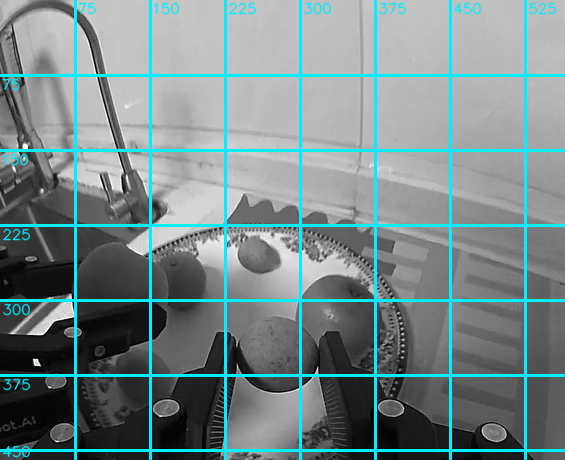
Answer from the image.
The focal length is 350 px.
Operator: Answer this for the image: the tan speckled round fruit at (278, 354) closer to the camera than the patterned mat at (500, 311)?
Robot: Yes
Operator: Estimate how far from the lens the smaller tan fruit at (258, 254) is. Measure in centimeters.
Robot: 26.2 centimeters
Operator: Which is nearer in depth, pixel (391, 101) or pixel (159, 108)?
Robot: Pixel (391, 101)
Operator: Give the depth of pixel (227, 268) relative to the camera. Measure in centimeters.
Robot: 27.1 centimeters
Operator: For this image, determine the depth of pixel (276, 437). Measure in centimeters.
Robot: 15.9 centimeters
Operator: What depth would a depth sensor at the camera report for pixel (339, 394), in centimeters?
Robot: 8.2 centimeters
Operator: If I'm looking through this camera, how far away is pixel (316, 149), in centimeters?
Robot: 33.3 centimeters
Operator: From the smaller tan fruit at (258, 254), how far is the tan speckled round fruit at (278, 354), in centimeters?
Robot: 16.1 centimeters
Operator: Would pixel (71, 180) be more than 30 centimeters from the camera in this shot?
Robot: Yes
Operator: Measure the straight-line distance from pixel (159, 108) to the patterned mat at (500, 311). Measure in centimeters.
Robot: 41.7 centimeters
